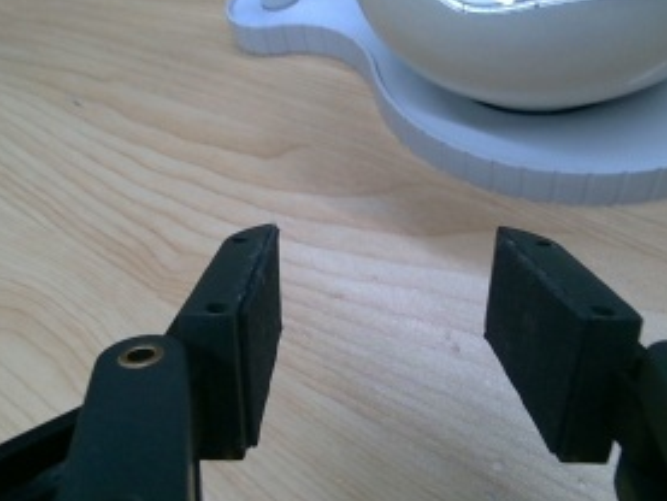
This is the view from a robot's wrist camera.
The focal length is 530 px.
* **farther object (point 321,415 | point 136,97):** point 136,97
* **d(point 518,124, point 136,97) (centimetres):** 19
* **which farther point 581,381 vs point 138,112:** point 138,112
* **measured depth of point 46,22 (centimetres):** 34
